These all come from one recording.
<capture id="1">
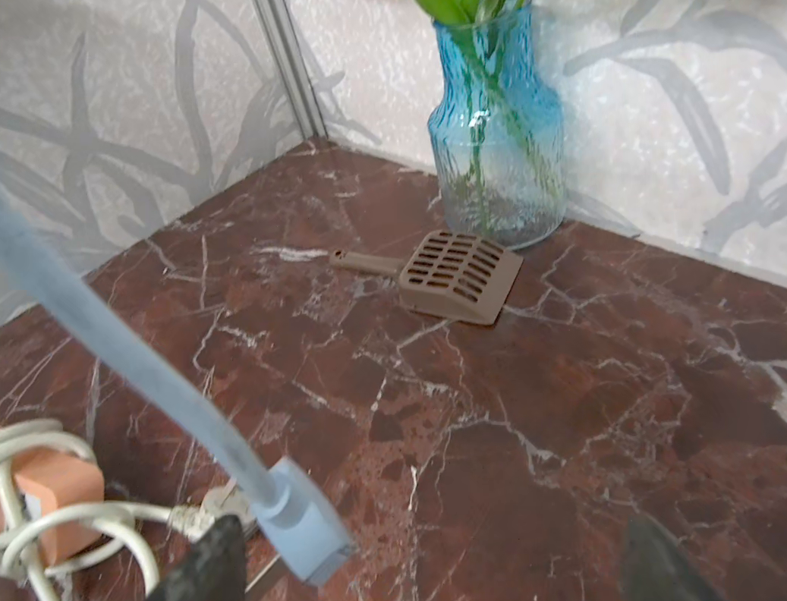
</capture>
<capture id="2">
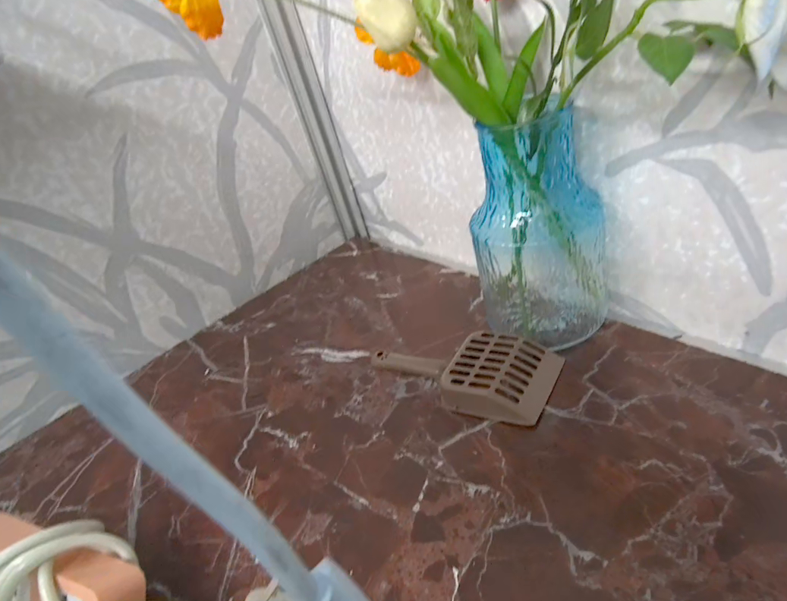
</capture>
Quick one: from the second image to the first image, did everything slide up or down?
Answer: up
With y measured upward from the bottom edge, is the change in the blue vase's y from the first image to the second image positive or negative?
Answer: negative
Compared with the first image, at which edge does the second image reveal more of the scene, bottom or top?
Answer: top
